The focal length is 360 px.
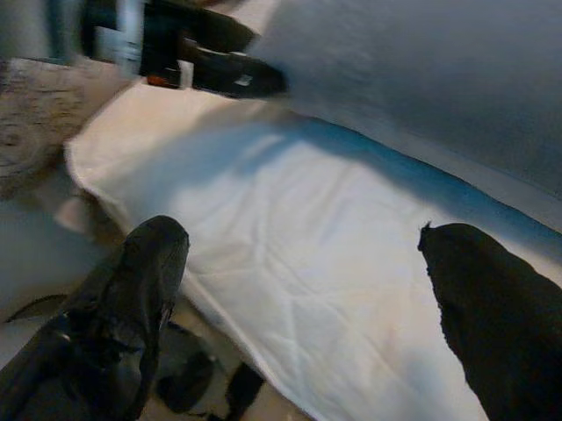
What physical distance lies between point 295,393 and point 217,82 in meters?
0.22

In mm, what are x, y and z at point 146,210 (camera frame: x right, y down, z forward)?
(-127, 4, 345)

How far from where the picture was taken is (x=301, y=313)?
248 millimetres

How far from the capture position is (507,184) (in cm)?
18.4

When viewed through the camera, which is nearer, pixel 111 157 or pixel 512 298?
pixel 512 298

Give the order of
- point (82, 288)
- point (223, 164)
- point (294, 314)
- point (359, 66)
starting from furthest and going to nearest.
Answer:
point (223, 164), point (294, 314), point (359, 66), point (82, 288)

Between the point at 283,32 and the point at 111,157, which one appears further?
the point at 111,157

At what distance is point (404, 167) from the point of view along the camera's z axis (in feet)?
0.87

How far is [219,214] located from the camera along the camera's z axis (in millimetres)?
306

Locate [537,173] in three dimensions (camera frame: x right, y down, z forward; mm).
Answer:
(121, -16, 165)

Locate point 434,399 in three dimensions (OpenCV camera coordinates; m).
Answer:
(0.088, 0.108, 0.200)

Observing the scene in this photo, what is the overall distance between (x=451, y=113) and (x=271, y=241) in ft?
0.50

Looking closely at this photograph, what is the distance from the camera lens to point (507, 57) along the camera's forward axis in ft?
0.52

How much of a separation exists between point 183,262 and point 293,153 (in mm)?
216

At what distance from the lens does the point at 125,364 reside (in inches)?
2.43

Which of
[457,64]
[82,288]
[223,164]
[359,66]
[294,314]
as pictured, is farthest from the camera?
[223,164]

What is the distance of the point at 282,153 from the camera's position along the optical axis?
1.006 ft

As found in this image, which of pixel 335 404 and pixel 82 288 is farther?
pixel 335 404

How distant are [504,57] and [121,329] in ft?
0.60

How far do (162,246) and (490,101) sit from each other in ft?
0.53

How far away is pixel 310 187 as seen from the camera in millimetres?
282

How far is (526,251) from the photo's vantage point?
211 mm

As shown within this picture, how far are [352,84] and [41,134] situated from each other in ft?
1.20
